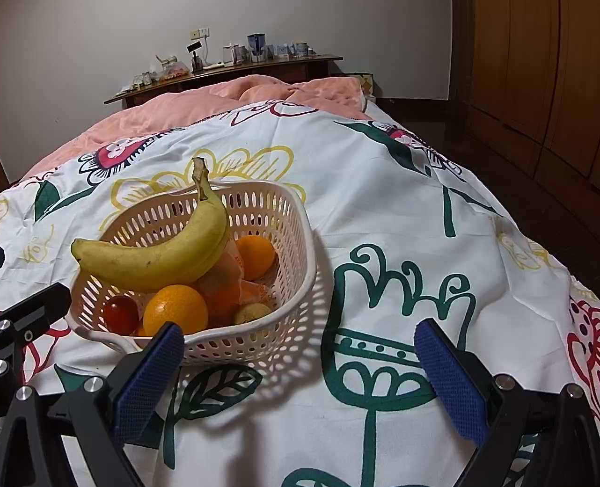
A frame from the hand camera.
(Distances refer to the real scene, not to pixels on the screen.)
Measured point to point, the spot at <124, 325> and the spot at <411, 117> are 330.0 cm apart.
From the lens, the spot at <124, 325> is about 15.8 cm away.
By my estimate, the spot at <154, 308> is 14.6 cm from the camera.
The spot at <412, 78> has a depth from the camera of 252.2 cm.
The depth of the spot at <411, 117> is 280.0 cm.
